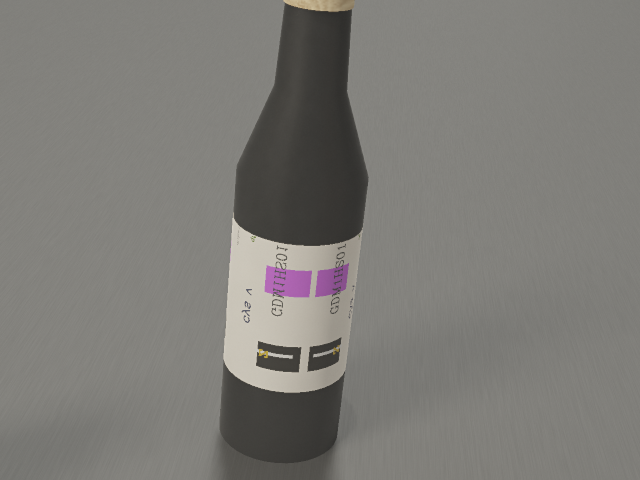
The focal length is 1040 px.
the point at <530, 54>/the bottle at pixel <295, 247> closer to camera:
the bottle at pixel <295, 247>
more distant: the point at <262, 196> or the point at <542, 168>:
the point at <542, 168>
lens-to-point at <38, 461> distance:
48.2 centimetres
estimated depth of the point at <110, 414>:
52.1 centimetres
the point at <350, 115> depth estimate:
45.2 centimetres
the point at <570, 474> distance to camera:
51.2 centimetres
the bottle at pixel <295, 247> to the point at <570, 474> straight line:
18.5 centimetres
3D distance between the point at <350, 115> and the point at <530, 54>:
94.4 centimetres
